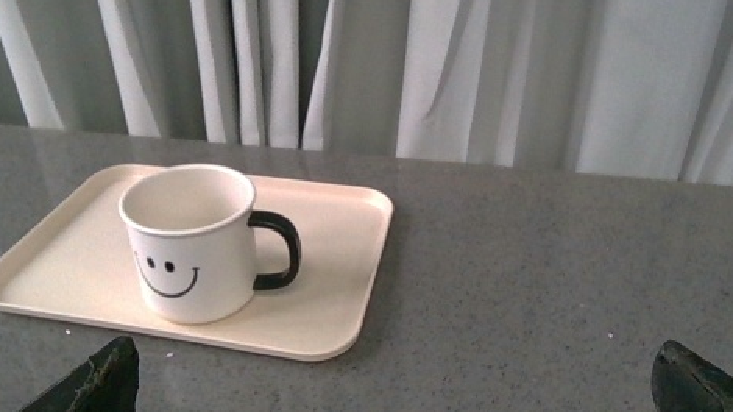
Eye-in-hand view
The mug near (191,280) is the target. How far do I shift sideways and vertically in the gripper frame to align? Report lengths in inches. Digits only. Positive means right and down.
[-4.5, 7.0]
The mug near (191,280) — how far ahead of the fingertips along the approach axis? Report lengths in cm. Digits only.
26.8
